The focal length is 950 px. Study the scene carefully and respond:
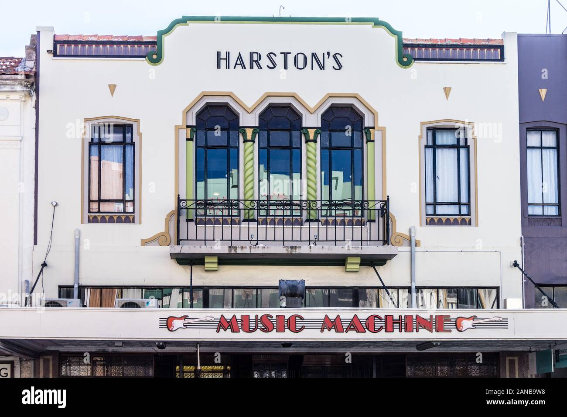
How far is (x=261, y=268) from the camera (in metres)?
22.1

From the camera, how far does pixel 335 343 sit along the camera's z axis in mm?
20234

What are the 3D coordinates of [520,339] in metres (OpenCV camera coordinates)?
(4.84, 2.68, 19.33)

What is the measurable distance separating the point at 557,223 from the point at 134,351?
10402 millimetres

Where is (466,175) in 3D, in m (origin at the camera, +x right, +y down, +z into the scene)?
(4.40, -0.79, 22.73)

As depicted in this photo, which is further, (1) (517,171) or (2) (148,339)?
(1) (517,171)

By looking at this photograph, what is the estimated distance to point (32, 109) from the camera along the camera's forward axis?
22016 millimetres

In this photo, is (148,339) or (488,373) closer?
(148,339)

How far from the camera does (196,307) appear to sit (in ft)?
72.1

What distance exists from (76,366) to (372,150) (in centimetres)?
853

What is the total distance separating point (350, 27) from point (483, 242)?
603cm

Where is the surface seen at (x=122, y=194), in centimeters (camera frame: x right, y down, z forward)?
(-379, -34, 2223)

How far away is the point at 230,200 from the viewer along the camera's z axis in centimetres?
2200

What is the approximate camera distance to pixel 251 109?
2242 centimetres

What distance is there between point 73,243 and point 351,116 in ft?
23.8

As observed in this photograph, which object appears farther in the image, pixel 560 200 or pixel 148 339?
pixel 560 200

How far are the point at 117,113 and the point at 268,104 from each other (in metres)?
3.58

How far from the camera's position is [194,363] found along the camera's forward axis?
2195cm

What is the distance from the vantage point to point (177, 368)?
21.9m

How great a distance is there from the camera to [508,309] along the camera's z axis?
63.3 ft

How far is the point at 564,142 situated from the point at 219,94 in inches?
330
